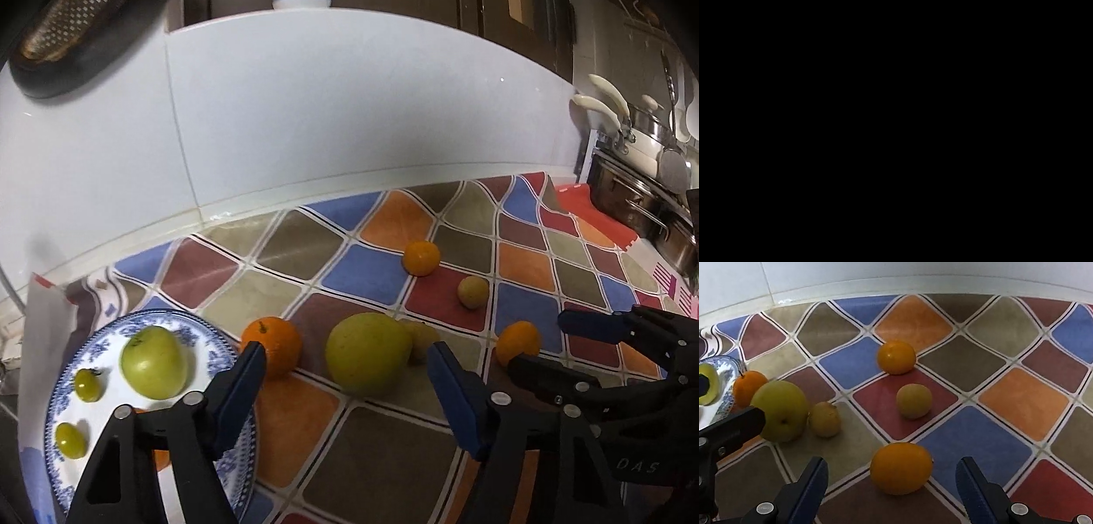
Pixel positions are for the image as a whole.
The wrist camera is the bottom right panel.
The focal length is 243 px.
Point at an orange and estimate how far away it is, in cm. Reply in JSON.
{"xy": [900, 468], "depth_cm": 13.5}
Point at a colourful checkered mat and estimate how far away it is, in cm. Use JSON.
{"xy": [1026, 400], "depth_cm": 19.2}
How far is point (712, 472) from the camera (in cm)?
7.8
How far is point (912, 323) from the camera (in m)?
0.27
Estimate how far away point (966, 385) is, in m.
0.21
